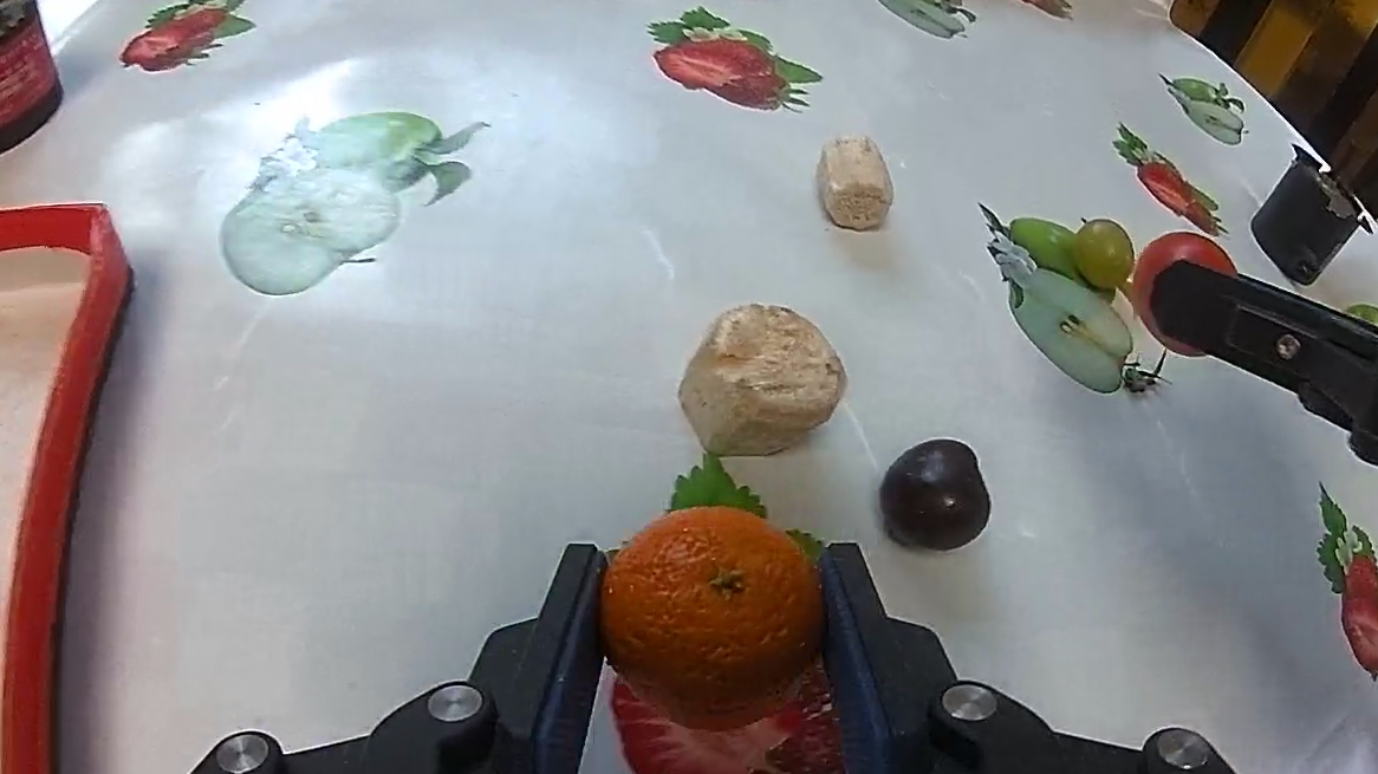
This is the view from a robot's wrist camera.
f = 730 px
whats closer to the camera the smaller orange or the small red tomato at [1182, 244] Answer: smaller orange
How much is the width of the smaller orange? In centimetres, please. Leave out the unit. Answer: 3.3
